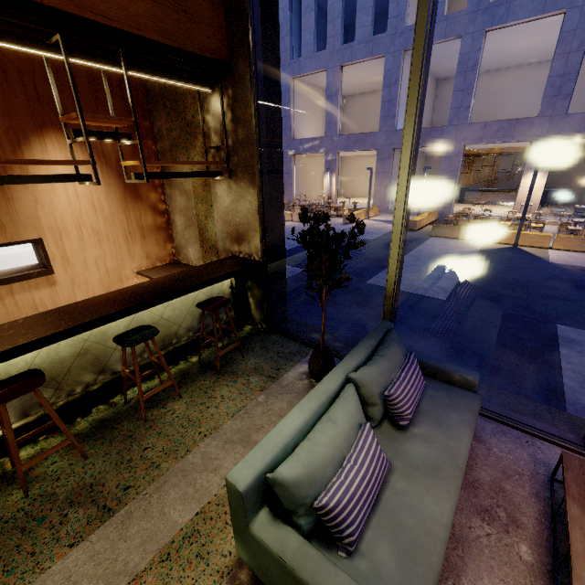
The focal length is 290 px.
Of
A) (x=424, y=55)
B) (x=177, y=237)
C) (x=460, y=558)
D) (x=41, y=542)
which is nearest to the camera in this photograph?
(x=460, y=558)

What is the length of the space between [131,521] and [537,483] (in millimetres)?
3331

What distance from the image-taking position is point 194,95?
4.22 m

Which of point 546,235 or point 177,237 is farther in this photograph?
point 546,235

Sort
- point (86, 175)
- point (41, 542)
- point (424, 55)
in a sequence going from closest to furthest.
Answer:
1. point (41, 542)
2. point (424, 55)
3. point (86, 175)

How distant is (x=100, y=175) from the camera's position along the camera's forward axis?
4602 mm

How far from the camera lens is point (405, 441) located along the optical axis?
91.9 inches

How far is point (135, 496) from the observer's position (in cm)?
243

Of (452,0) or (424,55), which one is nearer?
(424,55)

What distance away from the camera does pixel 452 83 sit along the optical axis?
21.8 m

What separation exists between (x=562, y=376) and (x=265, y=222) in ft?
16.1

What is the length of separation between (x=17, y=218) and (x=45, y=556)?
3.97 meters

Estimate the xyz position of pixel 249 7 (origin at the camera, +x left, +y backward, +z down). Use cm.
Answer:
(48, -330, -321)

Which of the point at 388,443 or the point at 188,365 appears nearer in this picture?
the point at 388,443

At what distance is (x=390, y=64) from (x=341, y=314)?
59.5 feet

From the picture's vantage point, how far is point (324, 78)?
2128 cm

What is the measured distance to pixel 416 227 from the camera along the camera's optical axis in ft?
46.6

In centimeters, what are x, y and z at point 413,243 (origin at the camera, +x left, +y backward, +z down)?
(-495, -1195, -200)

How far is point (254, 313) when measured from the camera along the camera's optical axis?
16.3 ft

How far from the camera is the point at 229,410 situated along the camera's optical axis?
129 inches

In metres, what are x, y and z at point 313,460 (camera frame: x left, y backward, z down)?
(-0.13, -1.80, 1.03)

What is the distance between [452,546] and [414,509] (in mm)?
581

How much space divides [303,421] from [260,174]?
3.22 meters
